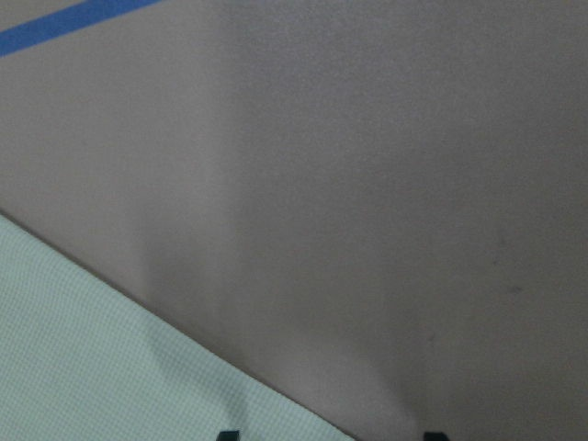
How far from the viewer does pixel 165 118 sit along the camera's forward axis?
16.7 centimetres

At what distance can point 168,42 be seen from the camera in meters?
0.17

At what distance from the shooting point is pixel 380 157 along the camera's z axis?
0.15 m

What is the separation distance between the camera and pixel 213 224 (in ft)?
0.54

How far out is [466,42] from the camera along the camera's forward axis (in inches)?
5.72

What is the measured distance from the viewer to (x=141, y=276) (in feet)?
0.57

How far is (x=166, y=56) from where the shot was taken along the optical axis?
0.542 ft

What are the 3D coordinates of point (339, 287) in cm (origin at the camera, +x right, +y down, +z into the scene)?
(1.6, 2.5, 15.8)

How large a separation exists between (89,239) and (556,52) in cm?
18.7

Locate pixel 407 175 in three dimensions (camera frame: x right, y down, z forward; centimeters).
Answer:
(4.0, -1.6, 15.1)

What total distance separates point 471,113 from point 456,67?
0.66 inches

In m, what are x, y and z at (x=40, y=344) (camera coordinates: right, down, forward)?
(-0.110, 0.054, 0.183)

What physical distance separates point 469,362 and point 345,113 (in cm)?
9.9

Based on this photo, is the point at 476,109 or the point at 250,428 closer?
the point at 476,109

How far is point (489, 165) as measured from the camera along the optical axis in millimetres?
146

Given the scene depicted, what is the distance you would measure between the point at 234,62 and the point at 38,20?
0.09 m

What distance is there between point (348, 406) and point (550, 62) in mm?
140

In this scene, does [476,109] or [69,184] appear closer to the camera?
[476,109]

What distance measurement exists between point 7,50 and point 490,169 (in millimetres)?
198

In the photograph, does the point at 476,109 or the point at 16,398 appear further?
the point at 16,398

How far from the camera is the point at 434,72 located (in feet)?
0.48
